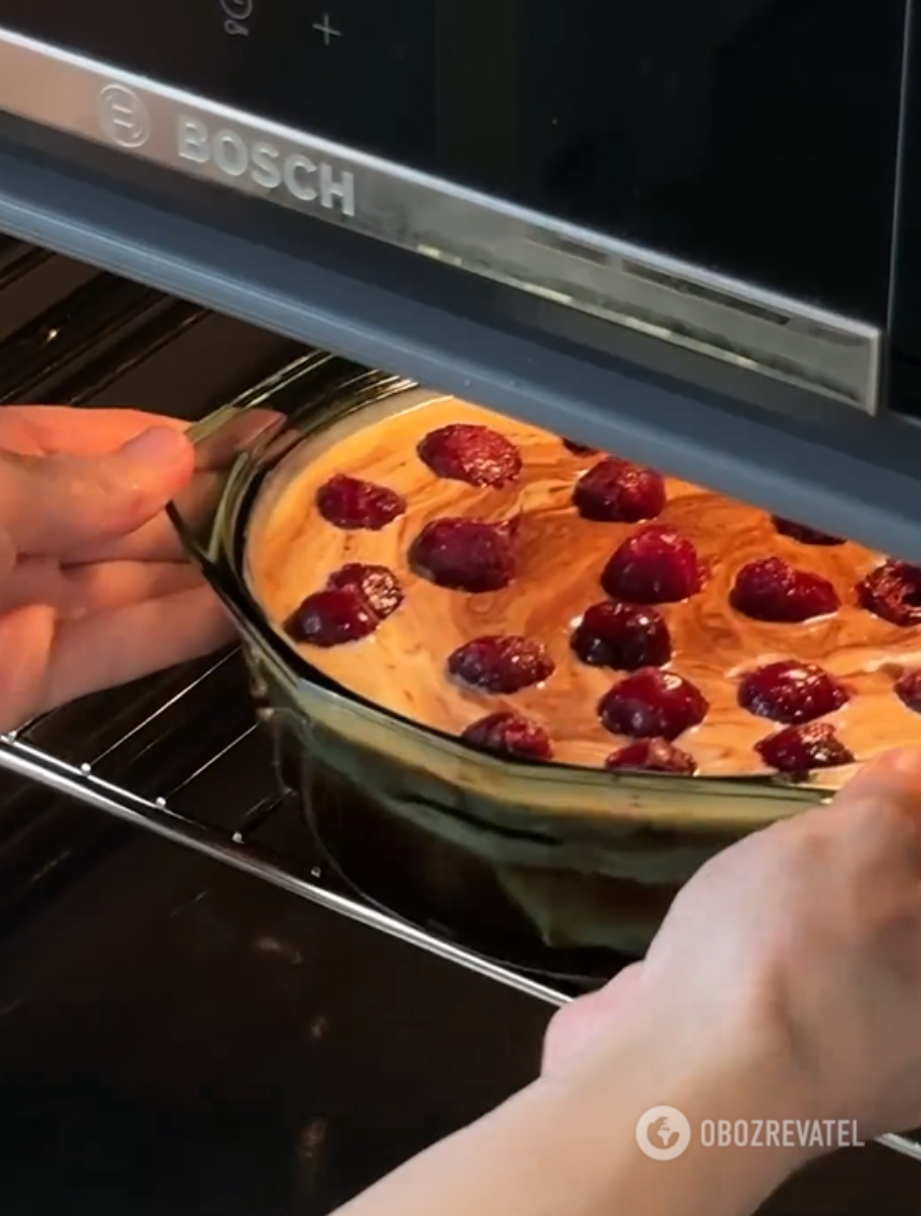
What's the length of the vector from the glass baking dish @ (428, 781) to the bosch logo @ (264, 165)? Use metres. Number only. -> 0.198
Work out which of the glass baking dish and the bosch logo @ (264, 165) is closer to the camera. -> bosch logo
